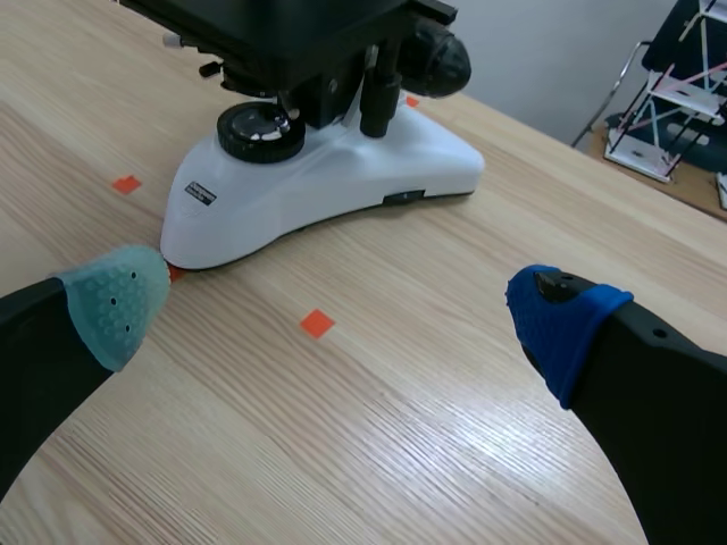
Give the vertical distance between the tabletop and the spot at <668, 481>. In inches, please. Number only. 8.9
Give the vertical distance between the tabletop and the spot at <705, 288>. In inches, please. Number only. 0.0
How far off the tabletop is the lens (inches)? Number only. 11.6
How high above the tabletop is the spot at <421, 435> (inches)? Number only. 0.0
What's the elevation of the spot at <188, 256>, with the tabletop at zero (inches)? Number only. 1.0
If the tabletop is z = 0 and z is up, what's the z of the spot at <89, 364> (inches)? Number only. 7.9
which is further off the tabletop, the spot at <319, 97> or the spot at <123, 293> spot at <123, 293>
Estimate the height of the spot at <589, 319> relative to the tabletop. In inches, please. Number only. 8.9
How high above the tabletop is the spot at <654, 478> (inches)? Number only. 8.8
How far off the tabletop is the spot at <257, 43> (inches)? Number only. 7.4
